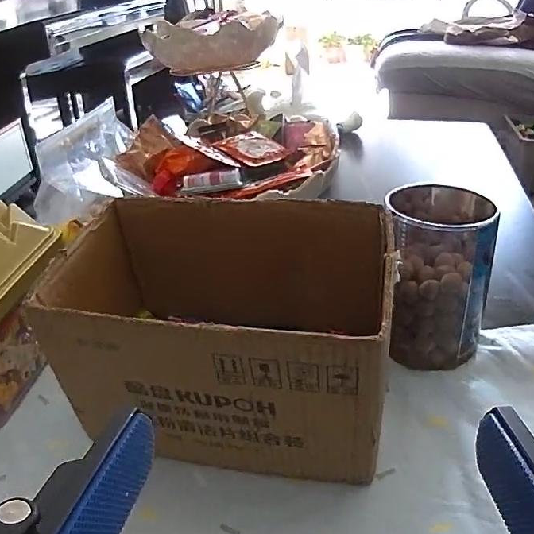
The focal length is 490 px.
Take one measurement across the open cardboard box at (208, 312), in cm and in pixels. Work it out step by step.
Actual size ≈ 20.4 cm
Edge pixels: (198, 464), (216, 198)
Size in the image = sqrt((216 - 198)^2 + (464 - 198)^2) = 267 px
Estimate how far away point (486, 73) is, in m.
1.652
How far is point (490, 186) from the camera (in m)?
0.746
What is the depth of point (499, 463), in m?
0.097
